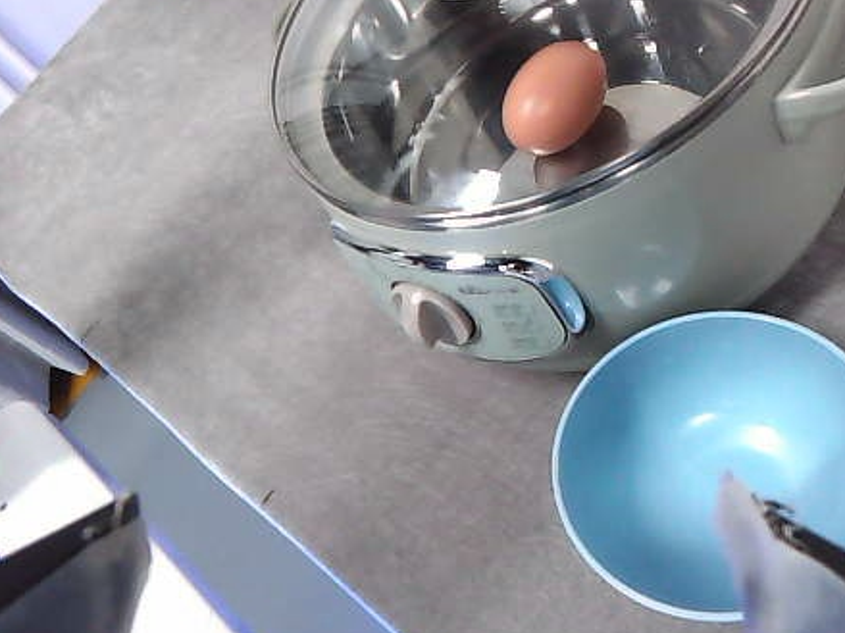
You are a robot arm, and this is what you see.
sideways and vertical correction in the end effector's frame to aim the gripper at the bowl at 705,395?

11.3 centimeters right; 7.9 centimeters down

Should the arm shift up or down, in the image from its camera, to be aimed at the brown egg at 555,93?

Up

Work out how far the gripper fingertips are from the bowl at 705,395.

26.0 centimeters

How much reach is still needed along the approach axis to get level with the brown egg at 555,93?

29.2 centimeters

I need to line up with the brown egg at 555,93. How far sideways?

5.2 centimeters right

